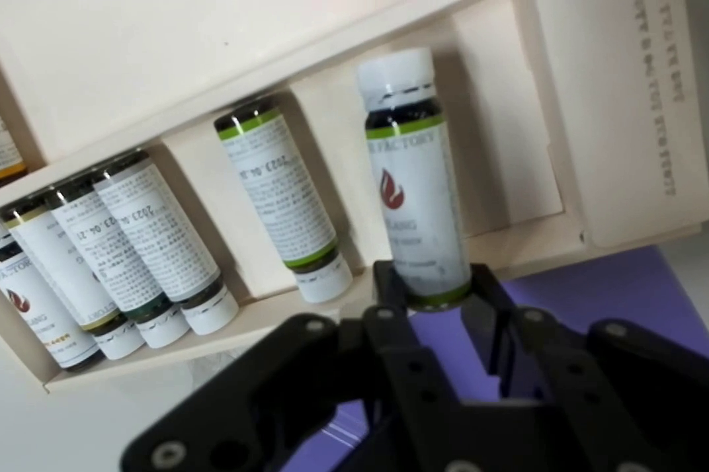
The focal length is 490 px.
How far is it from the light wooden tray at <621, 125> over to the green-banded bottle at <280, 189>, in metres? About 0.108 metres, straight-line.
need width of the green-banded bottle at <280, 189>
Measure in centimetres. Close to 2.3 centimetres.
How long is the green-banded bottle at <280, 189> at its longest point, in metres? Somewhere around 0.078 metres.
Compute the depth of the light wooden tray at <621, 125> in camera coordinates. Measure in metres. It's 0.141 metres away.
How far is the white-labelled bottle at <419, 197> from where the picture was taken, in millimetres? It's about 144 millimetres away.
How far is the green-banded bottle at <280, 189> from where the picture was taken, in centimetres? Looks like 17.0 centimetres.
